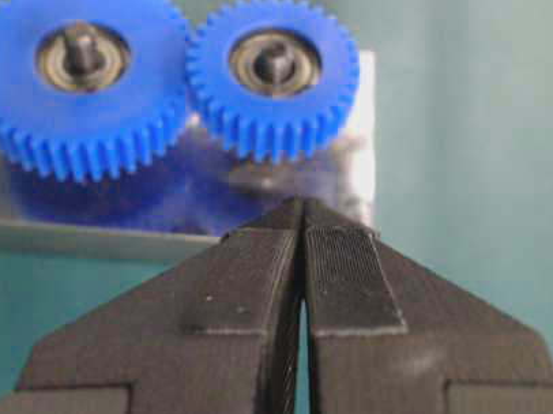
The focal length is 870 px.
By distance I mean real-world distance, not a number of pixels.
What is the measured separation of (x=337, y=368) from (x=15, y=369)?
10.16 inches

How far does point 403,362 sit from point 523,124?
0.32 meters

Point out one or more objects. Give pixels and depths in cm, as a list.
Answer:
- plate [173,214]: 33.1 cm

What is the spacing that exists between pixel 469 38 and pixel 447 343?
13.36 inches

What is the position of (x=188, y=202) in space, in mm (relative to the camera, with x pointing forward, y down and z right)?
(334, -2, -34)

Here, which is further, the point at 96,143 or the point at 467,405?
the point at 96,143

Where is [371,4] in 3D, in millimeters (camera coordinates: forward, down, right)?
(412, -97, 45)

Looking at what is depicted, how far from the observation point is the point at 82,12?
32.2 cm

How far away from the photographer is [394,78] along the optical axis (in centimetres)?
39.1

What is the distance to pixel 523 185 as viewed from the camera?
36.7cm

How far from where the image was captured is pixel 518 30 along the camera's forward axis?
0.41 meters

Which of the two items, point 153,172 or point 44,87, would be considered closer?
point 44,87

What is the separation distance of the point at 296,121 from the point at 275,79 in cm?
2.1

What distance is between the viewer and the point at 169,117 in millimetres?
304

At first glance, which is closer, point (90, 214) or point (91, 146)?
point (91, 146)

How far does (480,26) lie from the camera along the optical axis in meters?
0.41

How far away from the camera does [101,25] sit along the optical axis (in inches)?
12.63

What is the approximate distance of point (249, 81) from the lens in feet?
1.00
